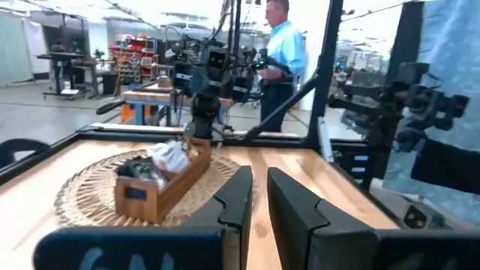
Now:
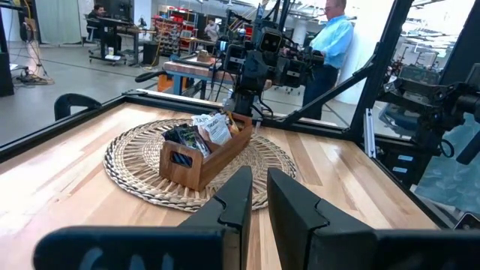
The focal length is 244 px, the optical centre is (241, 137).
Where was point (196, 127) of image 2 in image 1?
[150, 158]
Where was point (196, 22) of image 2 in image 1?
[155, 49]
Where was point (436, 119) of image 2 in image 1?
[381, 119]
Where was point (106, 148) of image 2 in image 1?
[57, 192]
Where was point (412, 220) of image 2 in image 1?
[370, 218]
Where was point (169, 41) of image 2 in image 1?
[129, 70]
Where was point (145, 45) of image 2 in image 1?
[104, 76]
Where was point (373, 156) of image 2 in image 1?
[331, 161]
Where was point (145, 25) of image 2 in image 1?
[102, 56]
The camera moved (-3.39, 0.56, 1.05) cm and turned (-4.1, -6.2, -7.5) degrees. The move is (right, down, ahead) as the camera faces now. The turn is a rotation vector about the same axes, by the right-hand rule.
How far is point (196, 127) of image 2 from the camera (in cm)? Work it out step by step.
In image 1: (150, 158)
Lens distortion: small
Corrected for the turn = (150, 158) rotated by (4.1, 6.2, 7.5) degrees = (178, 130)
Shift in x = 178 − 196 = -18 px
Pixels from centre = 178 − 241 = -63 px
Depth = (focal length × move right − pixels from centre × move ahead) ÷ shift = (244 × (-3.39) − (-63) × 1.05) ÷ (-18) = (-827.16 − (-66.15)) ÷ (-18) = -761.01 ÷ (-18) = 42.3 cm
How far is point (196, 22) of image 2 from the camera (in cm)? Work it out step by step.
In image 1: (155, 49)
Lens distortion: small
Corrected for the turn = (155, 49) rotated by (4.1, 6.2, 7.5) degrees = (195, 23)
Shift in x = 195 − 196 = -1 px, too small to triangulate
Estimated depth ≈ 399.5 cm
